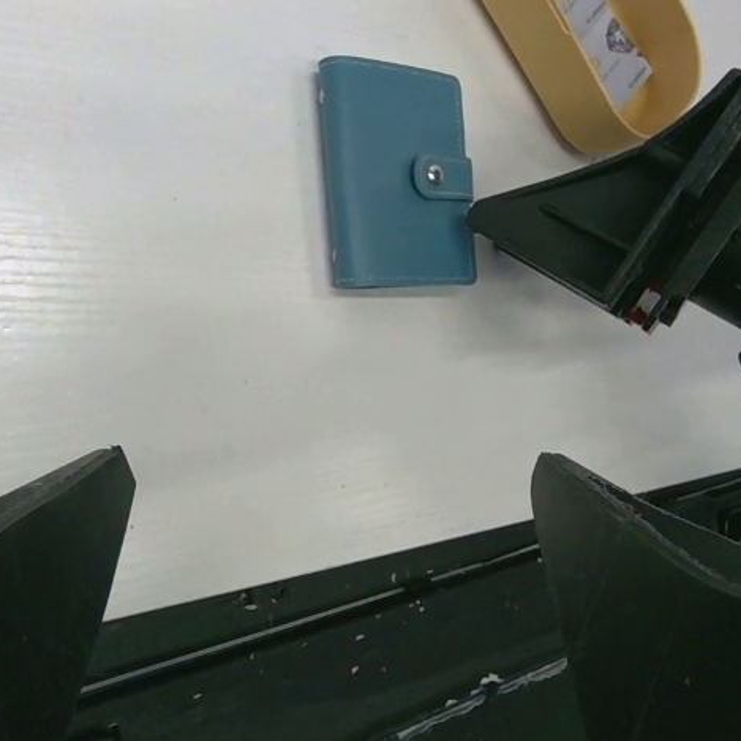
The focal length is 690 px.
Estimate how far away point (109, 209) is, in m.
0.271
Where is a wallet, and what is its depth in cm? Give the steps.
Position in the image: (394, 154)
Edges: (392, 64), (403, 286)
Apparent span = √((403 − 392)² + (286 − 64)²) = 222 px
Real span ≈ 10.4 cm
Depth = focal length × real span ÷ apparent span = 690 × 10.4 ÷ 222 = 32.3 cm
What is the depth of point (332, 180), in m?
0.310
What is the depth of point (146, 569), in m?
0.277
